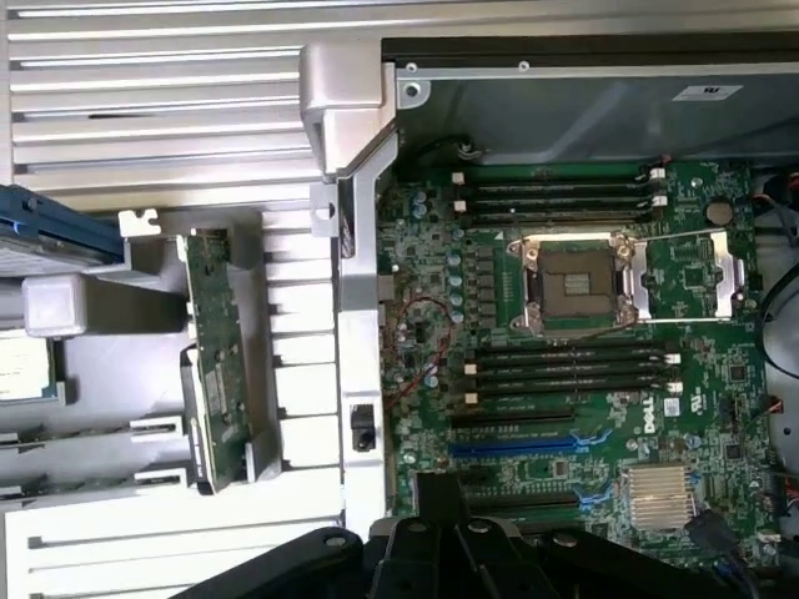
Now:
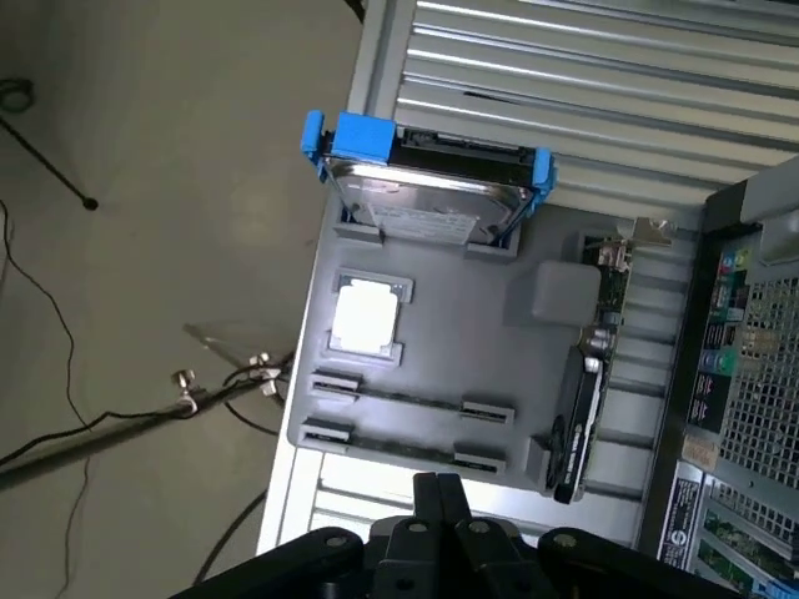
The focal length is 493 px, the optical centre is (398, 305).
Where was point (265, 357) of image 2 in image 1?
hidden
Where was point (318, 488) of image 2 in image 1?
[32, 547]
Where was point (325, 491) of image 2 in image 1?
[39, 547]
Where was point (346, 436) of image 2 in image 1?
[18, 490]
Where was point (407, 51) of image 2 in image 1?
[11, 88]
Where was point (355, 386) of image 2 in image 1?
[16, 437]
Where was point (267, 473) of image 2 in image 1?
hidden
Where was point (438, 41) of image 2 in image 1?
[44, 73]
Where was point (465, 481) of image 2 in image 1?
[175, 494]
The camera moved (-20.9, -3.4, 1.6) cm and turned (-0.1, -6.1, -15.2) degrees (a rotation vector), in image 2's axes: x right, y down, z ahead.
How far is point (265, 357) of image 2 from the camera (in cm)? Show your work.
In image 1: hidden, so can't triangulate
Estimated depth ≈ 85.8 cm
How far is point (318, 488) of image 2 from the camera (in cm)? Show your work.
In image 1: (32, 547)
Lens distortion: small
With the camera's turn undone = (32, 547) rotated by (0.1, 6.1, 15.2) degrees = (62, 438)
Parallax in x = 62 - 318 = -256 px
Pixels from centre = 62 - 398 = -336 px
Depth = (focal length * move right - pixels from centre * move ahead) / parallax = (493 * (-20.9) - (-336) * 1.6) / (-256) = (-10303.7 - (-537.6)) / (-256) = -9766.1 / (-256) = 38.1 cm
